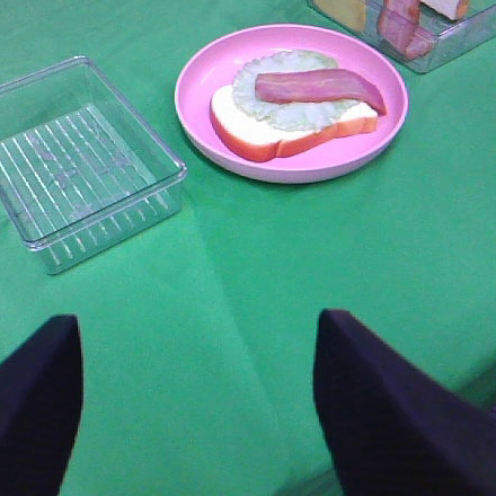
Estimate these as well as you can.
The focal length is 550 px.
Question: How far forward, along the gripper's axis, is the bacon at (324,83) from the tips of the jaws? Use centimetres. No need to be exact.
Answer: 42 cm

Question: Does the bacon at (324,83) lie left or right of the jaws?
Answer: Right

